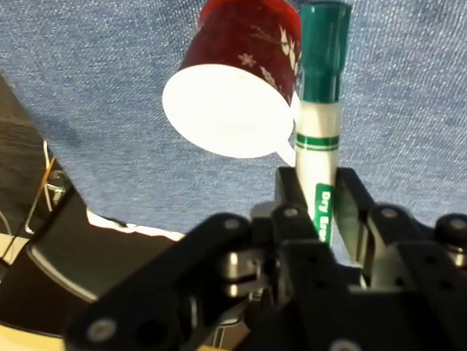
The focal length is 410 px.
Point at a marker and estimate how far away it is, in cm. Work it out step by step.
Position in the image: (324, 14)
Edges: (297, 119), (339, 123)
Size in the image = sqrt((339 - 297)**2 + (123 - 119)**2) = 42 px
Physical size ~ 1.6 cm
Distance from the camera = focal length * physical size / size in the image = 410 * 1.6 / 42 = 15.6 cm
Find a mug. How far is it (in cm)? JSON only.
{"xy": [229, 101], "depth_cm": 27.8}
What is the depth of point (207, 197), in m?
0.57
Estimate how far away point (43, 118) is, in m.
0.50
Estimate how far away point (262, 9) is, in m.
0.29
